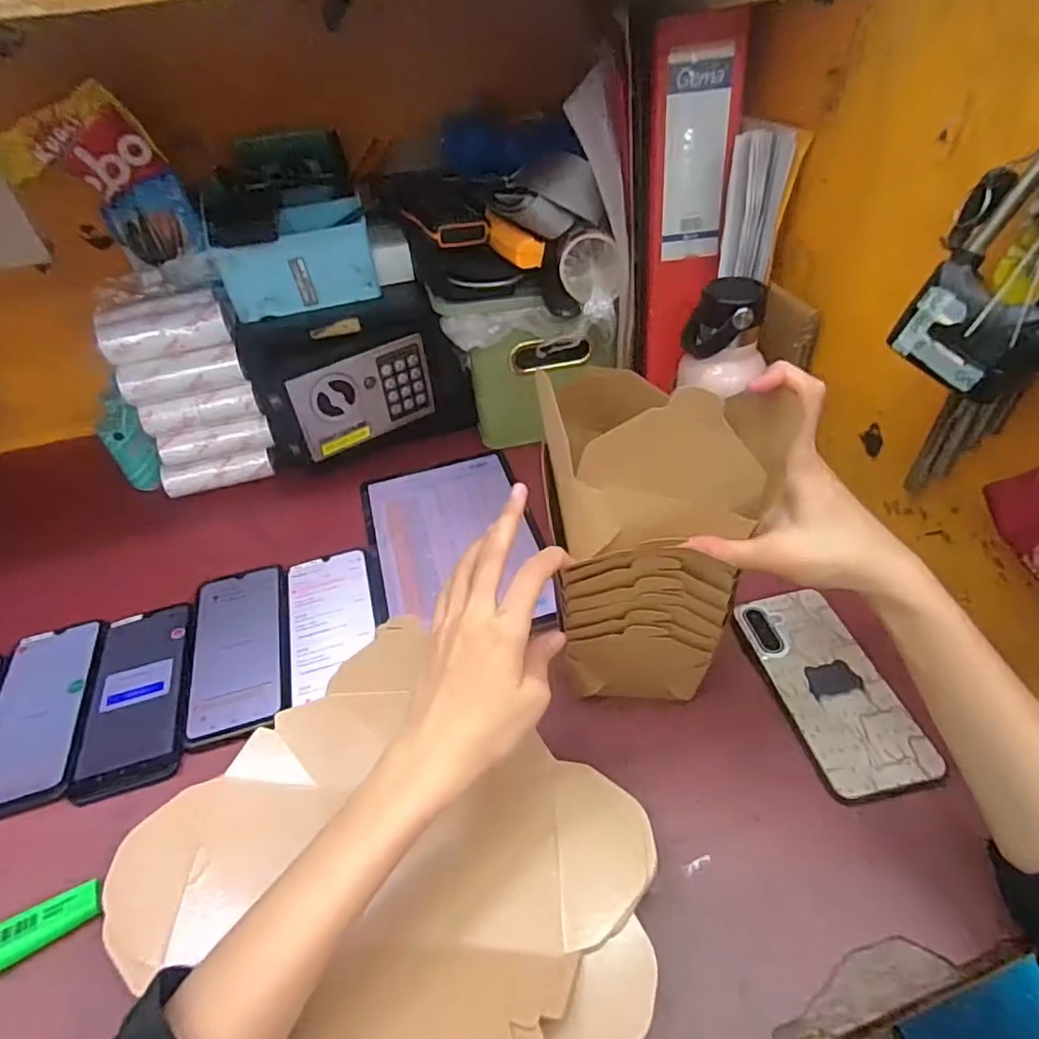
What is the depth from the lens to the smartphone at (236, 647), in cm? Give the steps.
Edges: (234, 575), (236, 737)
Real size parallel to the image plane ≈ 14.0 cm
Size in pixels = √((236 − 234)² + (737 − 575)²) = 162 px
Focal length ≈ 600 px
Distance from the camera = focal length × real size ÷ size in pixels = 600 × 14.0 ÷ 162 = 51.9 cm
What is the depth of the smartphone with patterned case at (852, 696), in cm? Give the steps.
Edges: (757, 599), (899, 793)
Real size parallel to the image plane ≈ 17.9 cm
Size in pixels = √((899 − 757)² + (793 − 599)²) = 240 px
Distance from the camera = focal length × real size ÷ size in pixels = 600 × 17.9 ÷ 240 = 44.8 cm
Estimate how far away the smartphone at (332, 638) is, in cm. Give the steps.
Edges: (318, 558), (322, 697)
Real size parallel to the image plane ≈ 12.2 cm
Size in pixels = √((322 − 318)² + (697 − 558)²) = 139 px
Distance from the camera = focal length × real size ÷ size in pixels = 600 × 12.2 ÷ 139 = 52.7 cm
